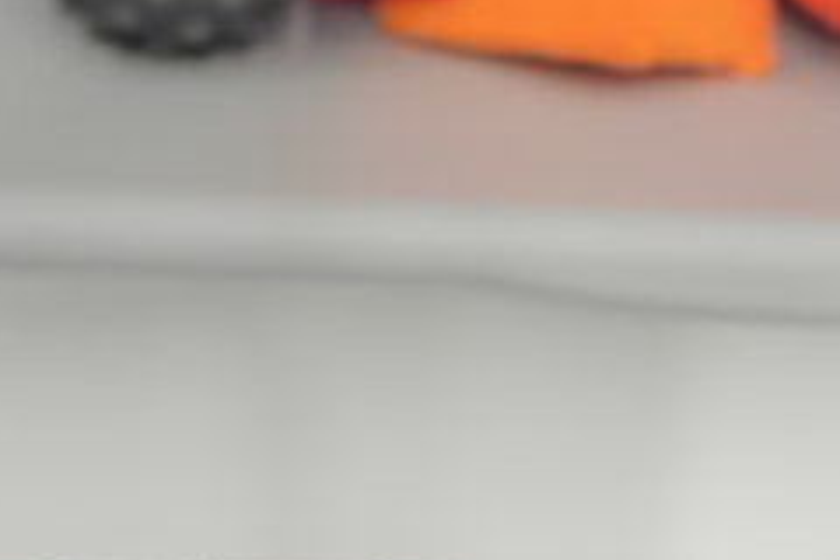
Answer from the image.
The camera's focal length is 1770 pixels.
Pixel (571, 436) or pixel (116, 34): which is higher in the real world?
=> It's pixel (116, 34).
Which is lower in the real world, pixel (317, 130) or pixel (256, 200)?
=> It's pixel (317, 130).
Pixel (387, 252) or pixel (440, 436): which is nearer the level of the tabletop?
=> It's pixel (440, 436).
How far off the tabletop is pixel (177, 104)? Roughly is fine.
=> It's 7 centimetres up.
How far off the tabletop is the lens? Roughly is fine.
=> The camera is at 46 centimetres.
